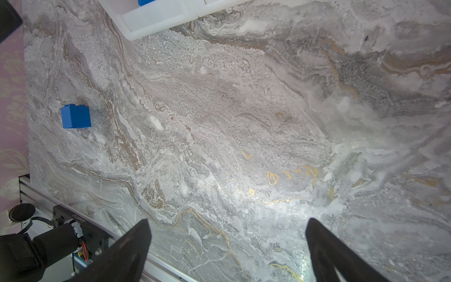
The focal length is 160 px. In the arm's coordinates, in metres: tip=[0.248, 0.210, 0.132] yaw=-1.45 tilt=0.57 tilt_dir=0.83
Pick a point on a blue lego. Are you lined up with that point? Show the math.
Blue lego: pixel (75, 116)
Where the gripper would land: (260, 174)
Offset right in the picture ~ -0.353 m
Offset up in the picture ~ 0.077 m
Picture right, in the arm's axes = (cos(yaw), sin(yaw)) = (cos(-1.45), sin(-1.45)) = (0.121, -0.993)
Picture up, in the arm's axes = (-sin(yaw), cos(yaw)) = (0.993, 0.121)
Move = offset right * picture right + offset up * picture up = -0.353 * (0.121, -0.993) + 0.077 * (0.993, 0.121) = (0.034, 0.360) m
Goal = tip + move = (0.248, 0.210) + (0.034, 0.360) = (0.282, 0.570) m
Length of the move = sqrt(0.034**2 + 0.360**2) = 0.362 m
Lined up (within 0.02 m)? 0.362 >= 0.02, so no
